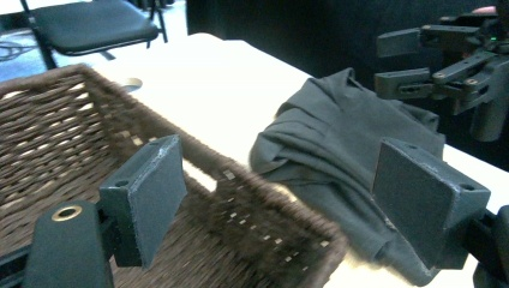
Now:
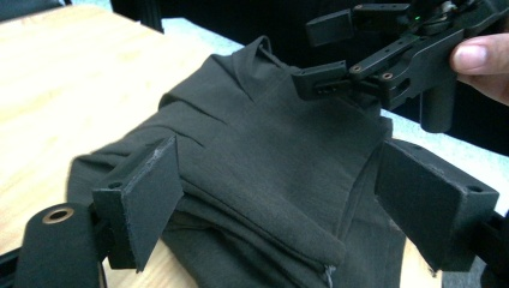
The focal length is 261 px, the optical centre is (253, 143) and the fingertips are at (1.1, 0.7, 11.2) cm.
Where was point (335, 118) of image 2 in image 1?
[403, 129]
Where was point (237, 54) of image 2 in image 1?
[330, 79]
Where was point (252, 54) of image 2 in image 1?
[344, 80]
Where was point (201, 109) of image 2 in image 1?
[311, 114]
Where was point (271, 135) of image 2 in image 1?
[358, 136]
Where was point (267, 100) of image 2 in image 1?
[354, 112]
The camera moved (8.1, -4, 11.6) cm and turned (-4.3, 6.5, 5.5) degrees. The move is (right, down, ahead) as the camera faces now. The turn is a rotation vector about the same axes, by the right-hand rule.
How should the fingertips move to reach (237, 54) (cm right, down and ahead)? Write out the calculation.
Match in image 1: (330, 79)
Lens distortion: small
Without the rotation = (330, 79) rotated by (4.3, -6.5, -5.5) degrees = (293, 54)
Parallax in x = 293 - 237 = 56 px
Pixels from centre = 293 - 253 = 40 px
Depth = (focal length * move right - pixels from centre * move ahead) / parallax = (261 * 8.1 - 40 * 11.6) / 56 = (2114.1 - 464) / 56 = 1650.1 / 56 = 29.5 cm
Right of the camera = (x - centre x) * depth / focal length = (237 - 253) * 29.5 / 261 = -1.8 cm
Down from the camera = (y - centre y) * depth / focal length = (54 - 143) * 29.5 / 261 = -10.1 cm
From the fingertips = (right, down, depth) - fingertips = (-1.8, -10.1, 29.5) - (1.1, 0.7, 11.2) = (-2.9, -10.8, 18.3) cm
If I closed now, would that point be between the fingertips? no
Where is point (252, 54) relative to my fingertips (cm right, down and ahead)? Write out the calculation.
Match in image 1: (344, 80)
Lens distortion: small
Without the rotation = (344, 80) rotated by (4.3, -6.5, -5.5) degrees = (306, 54)
Parallax in x = 306 - 252 = 54 px
Pixels from centre = 306 - 253 = 53 px
Depth = (focal length * move right - pixels from centre * move ahead) / parallax = (261 * 8.1 - 53 * 11.6) / 54 = (2114.1 - 614.8) / 54 = 1499.3 / 54 = 27.8 cm
Right of the camera = (x - centre x) * depth / focal length = (252 - 253) * 27.8 / 261 = -0.1 cm
Down from the camera = (y - centre y) * depth / focal length = (54 - 143) * 27.8 / 261 = -9.5 cm
From the fingertips = (right, down, depth) - fingertips = (-0.1, -9.5, 27.8) - (1.1, 0.7, 11.2) = (-1.2, -10.2, 16.6) cm
If I closed now, would that point be between the fingertips? no
